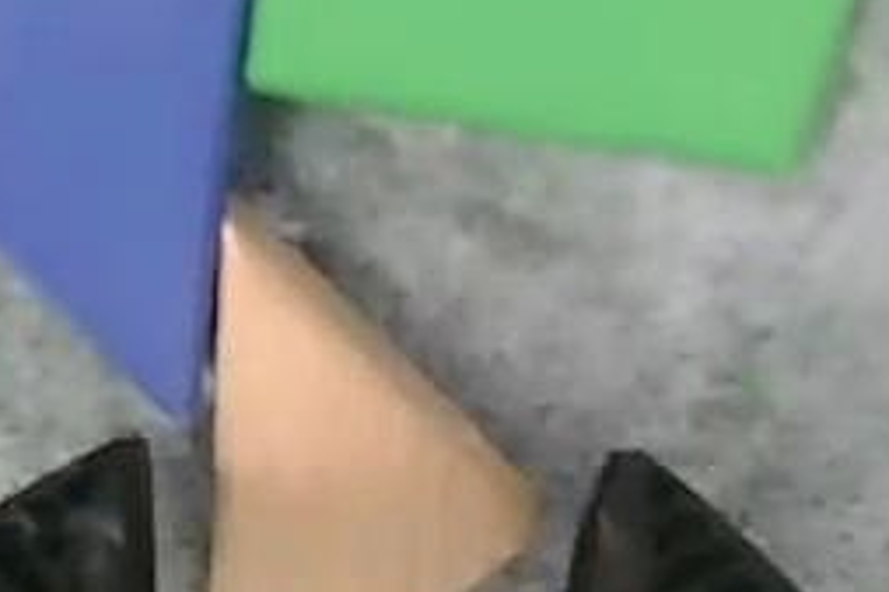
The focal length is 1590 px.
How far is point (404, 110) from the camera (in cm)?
10.2
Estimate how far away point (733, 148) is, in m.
0.100
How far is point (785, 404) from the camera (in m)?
0.116
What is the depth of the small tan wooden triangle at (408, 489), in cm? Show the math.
Physical span ≈ 2.3 cm
Edge pixels: (214, 484), (532, 493)
Span in pixels = √((532 - 214)² + (493 - 484)²) = 318 px
Distance = focal length · physical span / span in pixels = 1590 · 2.3 / 318 = 11.5 cm
